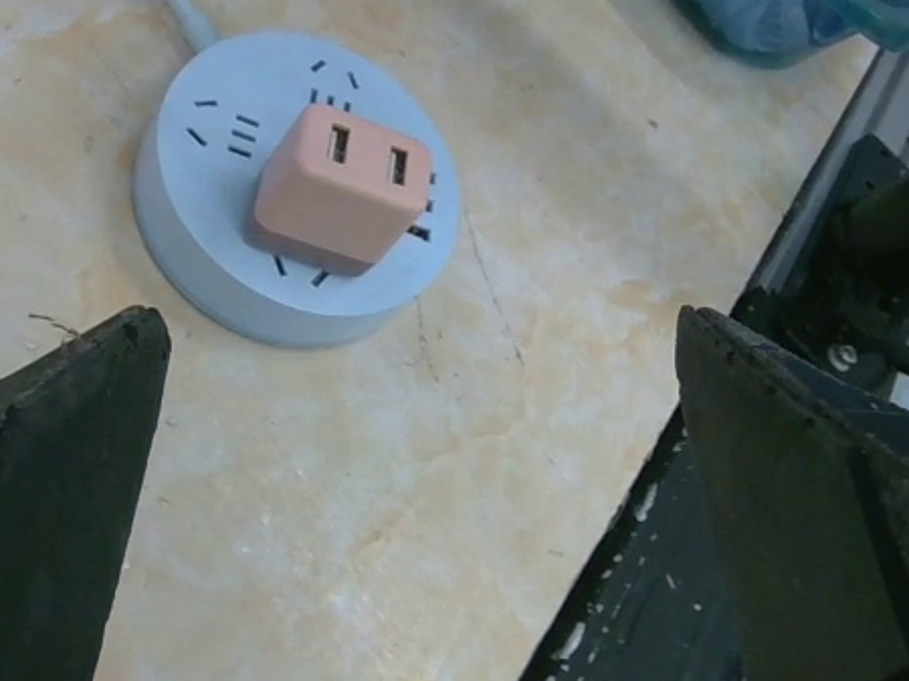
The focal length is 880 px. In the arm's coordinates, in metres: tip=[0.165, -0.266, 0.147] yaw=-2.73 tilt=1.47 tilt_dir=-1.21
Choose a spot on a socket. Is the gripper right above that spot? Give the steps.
Socket: at (241, 91)
Where the gripper would land: (201, 512)
Error right in the picture ≈ -0.015 m (measured parallel to the ground, though from here the point appears right of the landing spot)
Error up in the picture ≈ 0.126 m
Picture right, in the arm's axes = (cos(yaw), sin(yaw)) = (cos(-2.73), sin(-2.73)) = (-0.916, -0.400)
Picture up, in the arm's axes = (-sin(yaw), cos(yaw)) = (0.400, -0.916)
Move = error right × picture right + error up × picture up = -0.015 × (-0.916, -0.400) + 0.126 × (0.400, -0.916) = (0.064, -0.109) m
Target = tip + move = (0.165, -0.266) + (0.064, -0.109) = (0.229, -0.375) m
Length of the move = √(0.064² + (-0.109)²) = 0.126 m
Lined up (within 0.02 m)? 0.126 ≥ 0.02, so no
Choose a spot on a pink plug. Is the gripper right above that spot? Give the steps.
Pink plug: at (342, 195)
Where the gripper would land: (201, 512)
Error right in the picture ≈ 0.009 m
Error up in the picture ≈ 0.068 m
Picture right, in the arm's axes = (cos(yaw), sin(yaw)) = (cos(-2.73), sin(-2.73)) = (-0.916, -0.400)
Picture up, in the arm's axes = (-sin(yaw), cos(yaw)) = (0.400, -0.916)
Move = error right × picture right + error up × picture up = 0.009 × (-0.916, -0.400) + 0.068 × (0.400, -0.916) = (0.019, -0.066) m
Target = tip + move = (0.165, -0.266) + (0.019, -0.066) = (0.184, -0.332) m
Length of the move = √(0.019² + (-0.066)²) = 0.069 m
Lined up (within 0.02 m)? 0.069 ≥ 0.02, so no
